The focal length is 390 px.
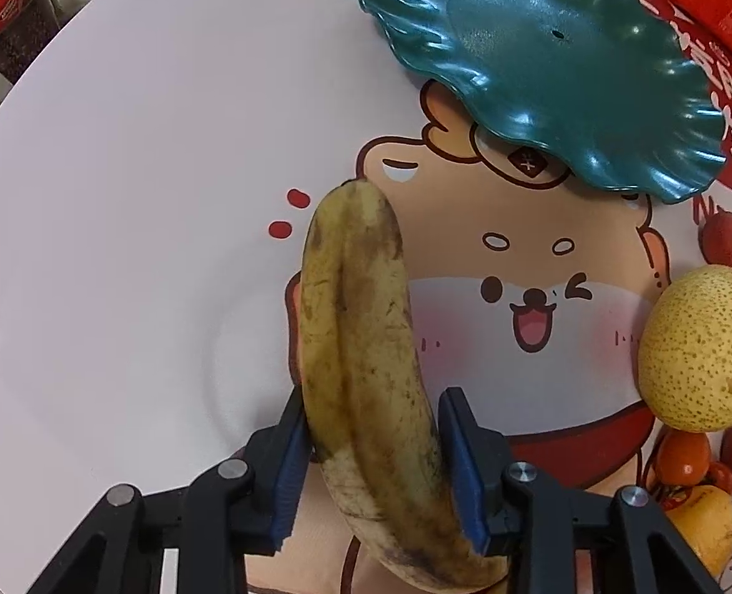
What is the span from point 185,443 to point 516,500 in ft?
0.38

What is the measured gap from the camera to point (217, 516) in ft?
0.21

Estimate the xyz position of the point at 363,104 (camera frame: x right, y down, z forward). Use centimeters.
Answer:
(-0.1, -8.6, 15.7)

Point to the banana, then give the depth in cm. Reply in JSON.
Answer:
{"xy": [368, 379], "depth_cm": 9.7}

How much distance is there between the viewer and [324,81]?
160 mm

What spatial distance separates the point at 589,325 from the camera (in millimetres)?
141

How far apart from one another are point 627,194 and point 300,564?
22.2 centimetres

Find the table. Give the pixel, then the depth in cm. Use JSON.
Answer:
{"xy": [93, 229], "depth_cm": 14.0}

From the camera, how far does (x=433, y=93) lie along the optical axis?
0.16m

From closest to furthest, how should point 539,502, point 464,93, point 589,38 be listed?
point 539,502
point 464,93
point 589,38

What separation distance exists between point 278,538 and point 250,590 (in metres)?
0.08

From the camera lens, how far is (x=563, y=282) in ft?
0.47

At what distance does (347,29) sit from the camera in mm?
169

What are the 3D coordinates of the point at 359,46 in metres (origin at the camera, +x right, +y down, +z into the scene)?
(-0.004, -0.128, 0.166)

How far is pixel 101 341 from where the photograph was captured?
0.13 metres

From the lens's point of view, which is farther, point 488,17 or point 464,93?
point 488,17

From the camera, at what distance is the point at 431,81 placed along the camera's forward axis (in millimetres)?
162

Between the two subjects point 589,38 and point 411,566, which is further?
point 589,38

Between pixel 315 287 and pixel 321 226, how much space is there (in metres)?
0.02

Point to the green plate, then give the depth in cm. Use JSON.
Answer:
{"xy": [537, 79], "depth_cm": 15.9}
